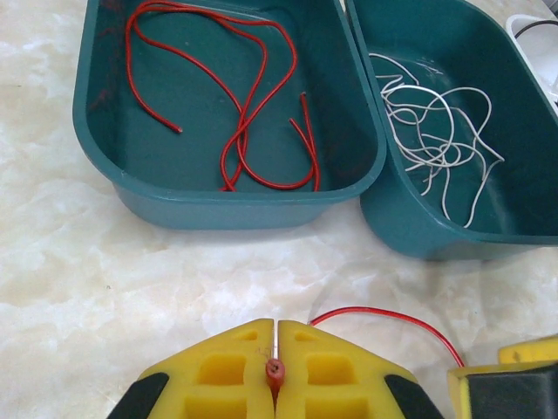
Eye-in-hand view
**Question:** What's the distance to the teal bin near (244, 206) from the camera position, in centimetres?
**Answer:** It's about 16.6 cm away.

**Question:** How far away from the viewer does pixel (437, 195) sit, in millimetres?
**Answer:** Its depth is about 279 mm.

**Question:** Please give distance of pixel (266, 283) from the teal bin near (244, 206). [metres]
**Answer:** Around 0.066 m, point to point.

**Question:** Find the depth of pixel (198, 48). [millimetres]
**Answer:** It's 282 mm away.

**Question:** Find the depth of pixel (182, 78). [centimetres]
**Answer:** Around 26.3 cm.

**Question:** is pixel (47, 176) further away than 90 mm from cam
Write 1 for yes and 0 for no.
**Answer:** 1

